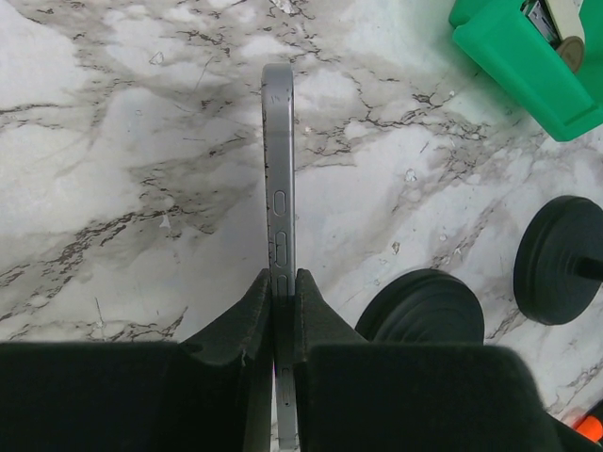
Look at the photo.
Of the spot at pixel (x=454, y=187) and the spot at pixel (x=36, y=166), the lower depth value goes to the spot at pixel (x=36, y=166).
Looking at the spot at pixel (x=528, y=241) and the spot at pixel (x=128, y=185), what sits nearer the lens is the spot at pixel (x=128, y=185).
Between the spot at pixel (x=317, y=337) and the spot at pixel (x=136, y=234), the nearer to the camera turns out to be the spot at pixel (x=317, y=337).
The distance between the lens and the spot at pixel (x=89, y=58) is 145 millimetres.
The real-world distance between the spot at pixel (x=128, y=185) and the spot at pixel (x=317, y=337) is approximately 120 millimetres.
Measured in 3D, the distance from the spot at pixel (x=36, y=166) to the spot at pixel (x=528, y=241) is 319 millimetres.
